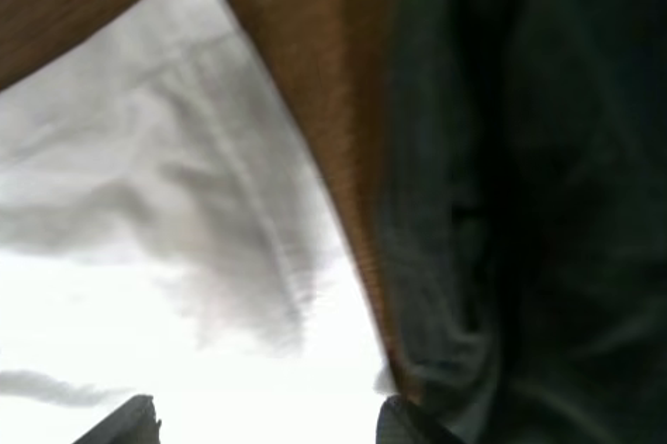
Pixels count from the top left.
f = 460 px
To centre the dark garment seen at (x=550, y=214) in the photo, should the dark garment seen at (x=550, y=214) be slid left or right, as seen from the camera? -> Left.
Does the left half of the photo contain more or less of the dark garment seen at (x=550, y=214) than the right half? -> Less.
